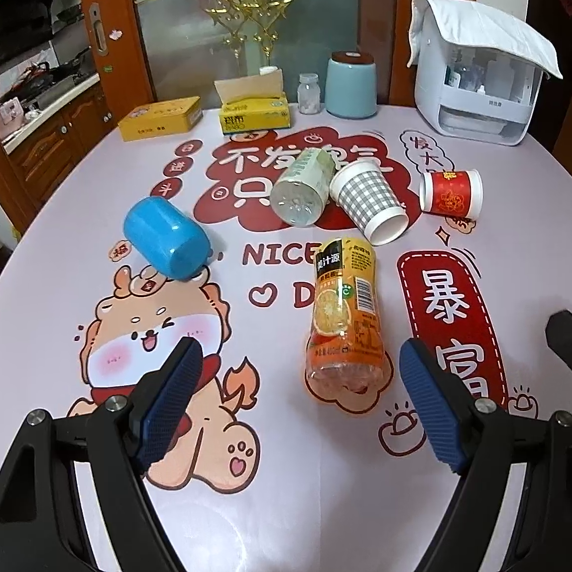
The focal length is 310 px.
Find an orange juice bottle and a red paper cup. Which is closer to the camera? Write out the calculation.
Orange juice bottle: pixel (345, 323), depth: about 22.2 cm
Red paper cup: pixel (450, 192), depth: about 34.4 cm
Depths: 22.2 < 34.4
Answer: orange juice bottle
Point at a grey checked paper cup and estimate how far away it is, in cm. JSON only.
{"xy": [368, 206], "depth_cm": 32.4}
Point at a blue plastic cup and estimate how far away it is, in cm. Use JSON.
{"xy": [166, 239], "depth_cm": 29.8}
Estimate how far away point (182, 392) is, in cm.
9.2
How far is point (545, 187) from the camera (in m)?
0.44
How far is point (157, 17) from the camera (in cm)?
48.3
